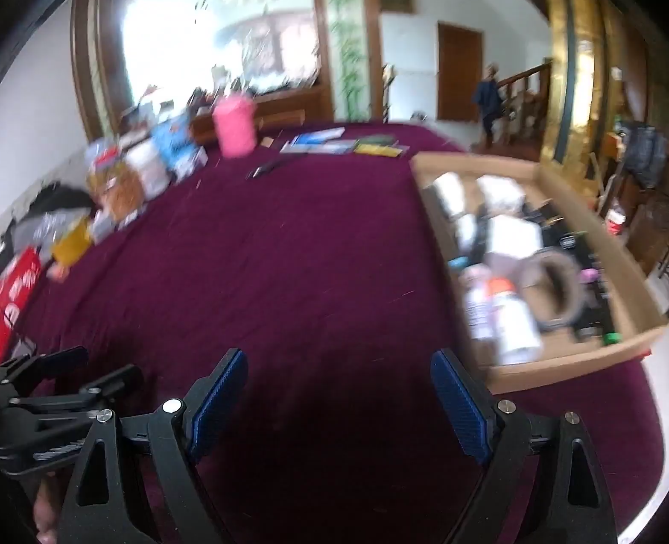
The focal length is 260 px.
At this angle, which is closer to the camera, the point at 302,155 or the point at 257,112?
the point at 302,155

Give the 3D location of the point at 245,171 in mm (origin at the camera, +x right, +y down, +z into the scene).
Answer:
(-160, -181, 430)

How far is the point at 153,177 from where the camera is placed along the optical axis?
0.406 m

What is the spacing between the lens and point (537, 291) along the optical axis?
0.551 ft

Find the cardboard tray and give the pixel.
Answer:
(556,364)

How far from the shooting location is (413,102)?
375.3 cm

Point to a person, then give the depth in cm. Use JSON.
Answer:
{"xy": [489, 101], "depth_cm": 208.4}

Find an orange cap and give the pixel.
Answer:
(501, 286)

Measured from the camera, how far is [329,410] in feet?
0.458

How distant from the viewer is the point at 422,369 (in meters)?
0.153

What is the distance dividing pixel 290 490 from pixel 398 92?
4.858m

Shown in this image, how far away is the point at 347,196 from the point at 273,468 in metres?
0.299

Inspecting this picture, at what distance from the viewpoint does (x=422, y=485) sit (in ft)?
0.325

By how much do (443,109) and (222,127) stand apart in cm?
482.3

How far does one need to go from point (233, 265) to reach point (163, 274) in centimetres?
8.8

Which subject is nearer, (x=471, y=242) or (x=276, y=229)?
(x=471, y=242)

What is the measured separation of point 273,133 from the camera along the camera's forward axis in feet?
1.989

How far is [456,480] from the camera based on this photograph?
9.7 cm

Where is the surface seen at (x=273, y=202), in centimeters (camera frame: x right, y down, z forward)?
(-7.9, -9.0, 32.9)

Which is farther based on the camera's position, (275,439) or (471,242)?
(471,242)
